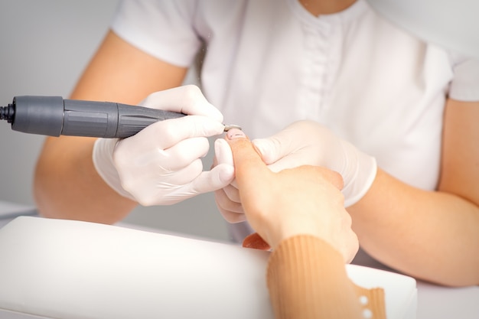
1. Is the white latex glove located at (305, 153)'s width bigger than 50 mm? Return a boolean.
True
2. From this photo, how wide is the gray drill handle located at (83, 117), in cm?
Approximately 2.5 cm.
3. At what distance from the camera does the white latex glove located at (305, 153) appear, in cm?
Approximately 81.7 cm.
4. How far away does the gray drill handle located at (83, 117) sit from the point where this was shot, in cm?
Approximately 71.5 cm.
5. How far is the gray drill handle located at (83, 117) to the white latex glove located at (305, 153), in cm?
Approximately 19.8 cm.
